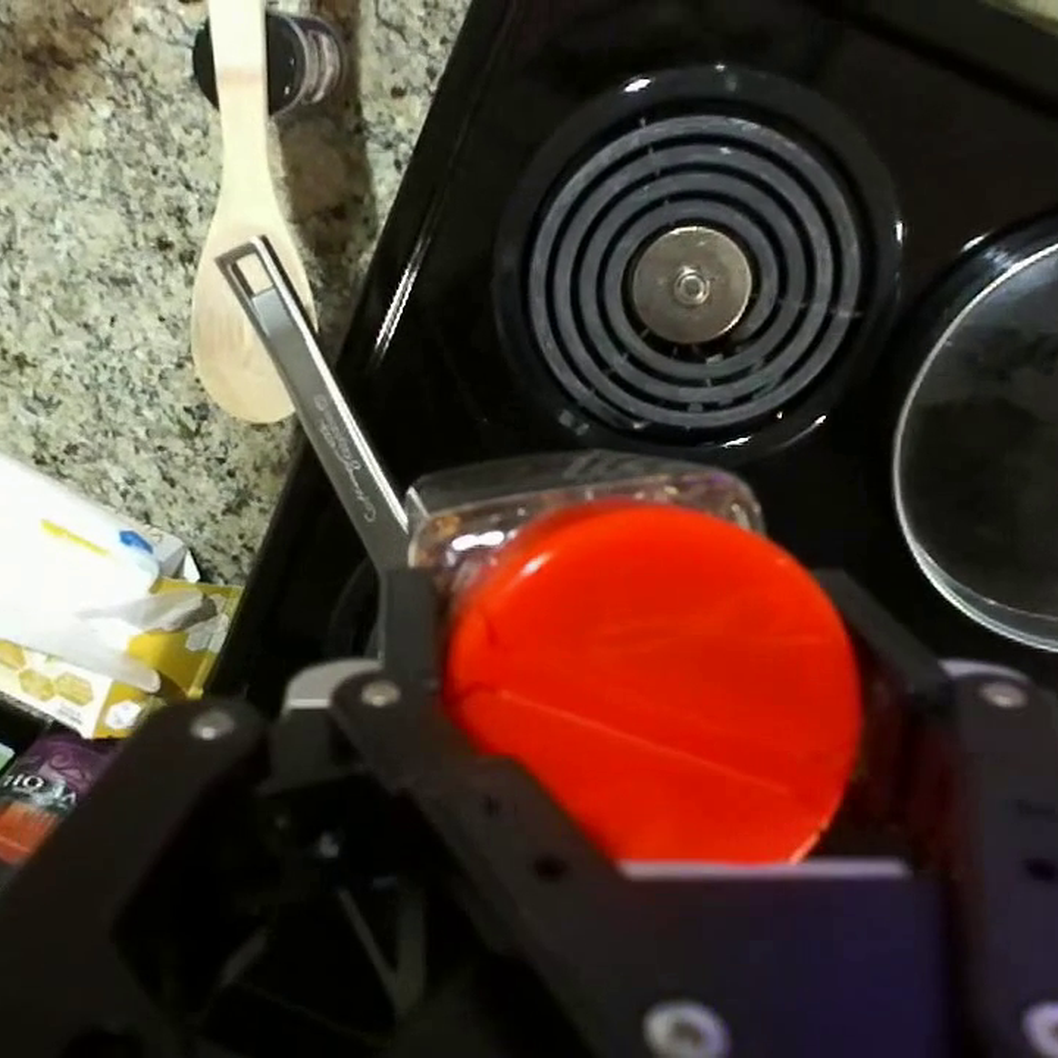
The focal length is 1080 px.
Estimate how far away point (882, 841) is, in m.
0.134
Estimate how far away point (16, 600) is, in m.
0.618
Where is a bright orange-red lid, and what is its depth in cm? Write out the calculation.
Location: (651, 670)
Edges: (506, 545), (832, 815)
Size in pixels = √((832 - 506)² + (815 - 545)²) = 423 px
Real size ≈ 5.4 cm
Distance from the camera = focal length · real size / size in pixels = 1080 · 5.4 / 423 = 13.8 cm
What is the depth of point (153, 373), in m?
0.622
